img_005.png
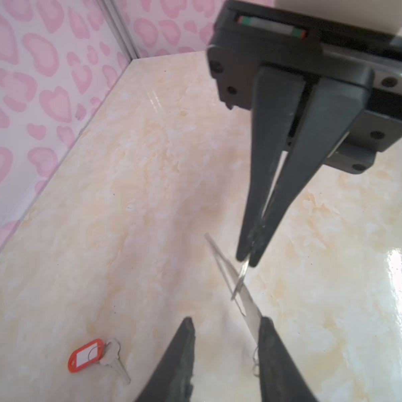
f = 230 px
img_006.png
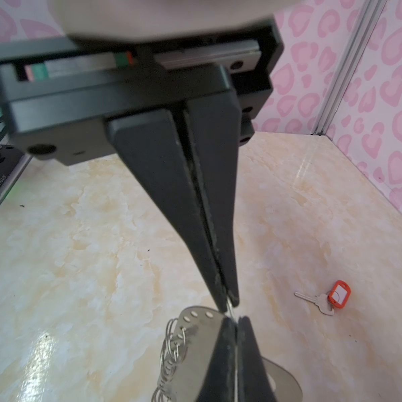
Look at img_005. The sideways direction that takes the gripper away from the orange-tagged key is right.
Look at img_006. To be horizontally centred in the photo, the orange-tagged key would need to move left.
